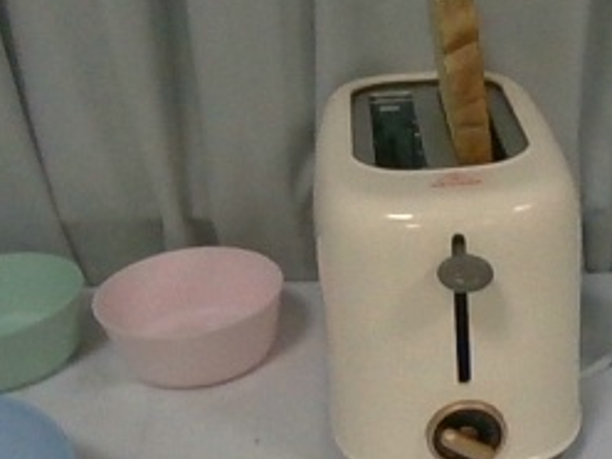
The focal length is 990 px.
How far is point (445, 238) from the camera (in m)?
0.444
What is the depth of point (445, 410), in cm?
47.7
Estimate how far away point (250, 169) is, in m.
0.658
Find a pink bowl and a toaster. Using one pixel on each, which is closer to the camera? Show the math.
Pink bowl: pixel (206, 307), depth ≈ 67.4 cm
Toaster: pixel (447, 257), depth ≈ 44.5 cm
Compare the depths: 44.5 < 67.4
Answer: toaster
